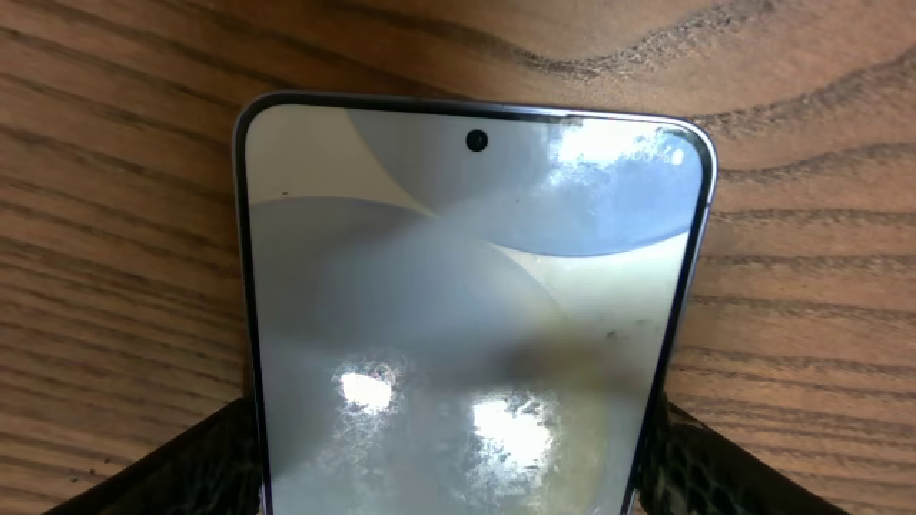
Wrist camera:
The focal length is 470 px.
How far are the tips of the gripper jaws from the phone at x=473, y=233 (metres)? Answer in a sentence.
The gap between the jaw tips and the phone is about 0.043m.
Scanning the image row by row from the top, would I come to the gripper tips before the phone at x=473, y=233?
No.
